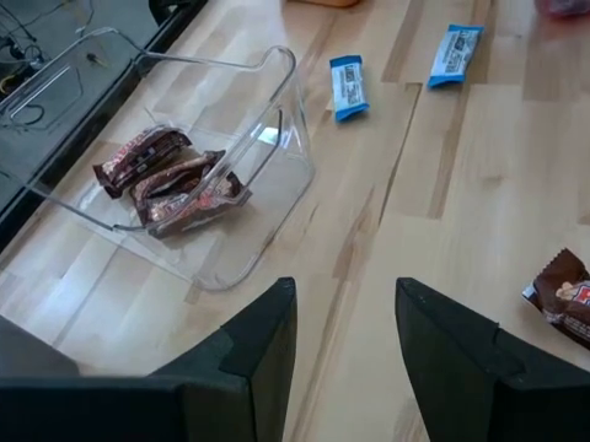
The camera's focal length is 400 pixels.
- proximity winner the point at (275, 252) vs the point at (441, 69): point at (275, 252)
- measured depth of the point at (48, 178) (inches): 17.3
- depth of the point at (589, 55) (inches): 13.5
